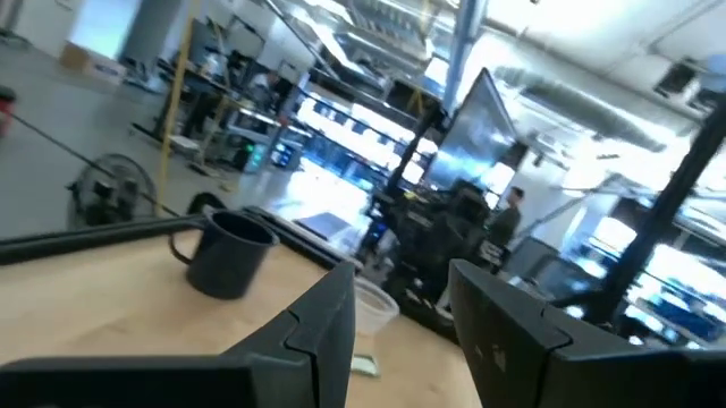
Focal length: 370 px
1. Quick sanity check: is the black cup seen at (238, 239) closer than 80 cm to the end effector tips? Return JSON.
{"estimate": true}
